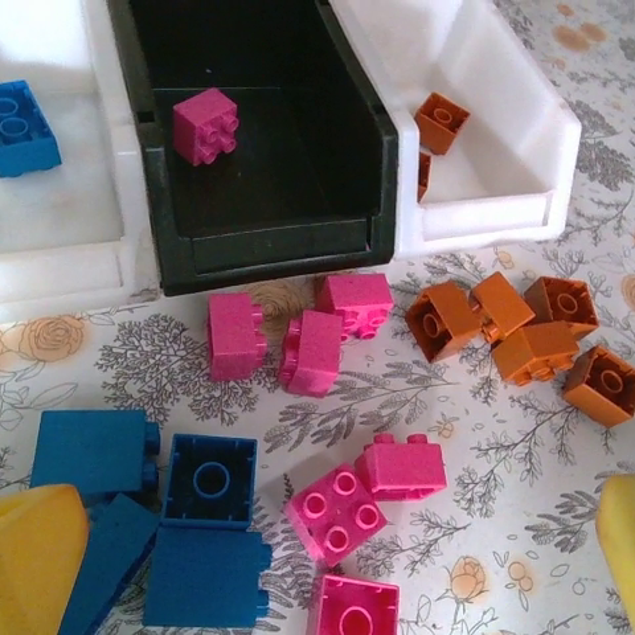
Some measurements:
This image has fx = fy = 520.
**Question:** Suppose the camera were aimed squarely at the pink brick at 332,515. Which way, right or left, should it pan to center the blue brick at 12,125?
**Answer:** left

**Question:** If the image were flipped horizontally, which would be further left, the blue brick at 12,125 or the pink brick at 332,515?
**Answer:** the pink brick

**Question:** If a crop mistakenly cut the part of the white tray at 418,49 out of the photo, which half was kept, left or right?
**Answer:** left

**Question:** The white tray at 418,49 lands on which side, left or right, if the image is flipped top-to-bottom?
**Answer:** right

